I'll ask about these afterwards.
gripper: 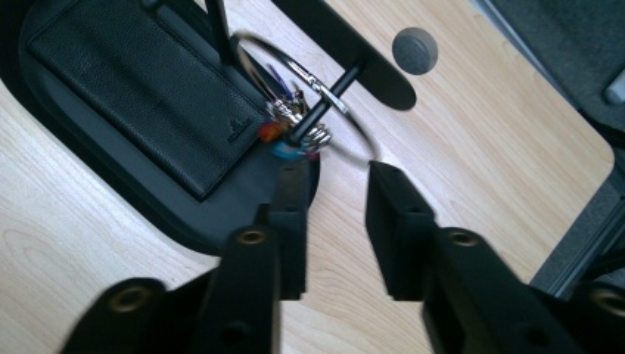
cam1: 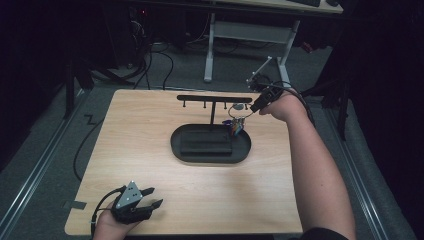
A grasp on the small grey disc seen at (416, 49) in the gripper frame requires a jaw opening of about 4.7 centimeters.
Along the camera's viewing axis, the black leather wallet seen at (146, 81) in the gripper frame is 28.3 centimeters out.
